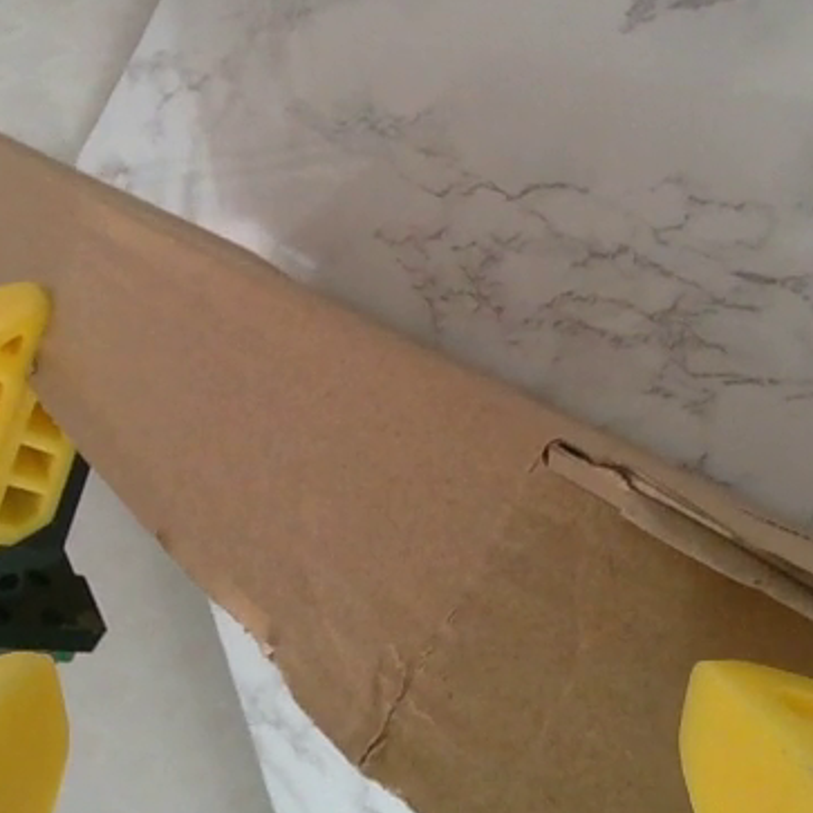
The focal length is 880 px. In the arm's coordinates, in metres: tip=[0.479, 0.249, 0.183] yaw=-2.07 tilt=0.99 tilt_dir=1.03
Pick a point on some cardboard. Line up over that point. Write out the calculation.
Cardboard: pixel (482, 587)
Spot straight below the gripper: (656, 567)
Offset right in the image ~ -0.020 m
Offset up in the image ~ -0.011 m
Image right, in the arm's axes = (cos(yaw), sin(yaw)) = (cos(-2.07), sin(-2.07)) = (-0.479, -0.878)
Image up, in the arm's axes = (-sin(yaw), cos(yaw)) = (0.878, -0.479)
Move = offset right * image right + offset up * image up = -0.020 * (-0.479, -0.878) + (-0.011) * (0.878, -0.479) = (0.000, 0.023) m
New position = tip + move = (0.479, 0.249) + (0.000, 0.023) = (0.479, 0.272) m
Distance to move = sqrt(0.000**2 + 0.023**2) = 0.023 m
Lined up already (within 0.02 m)? 0.023 >= 0.02, so no
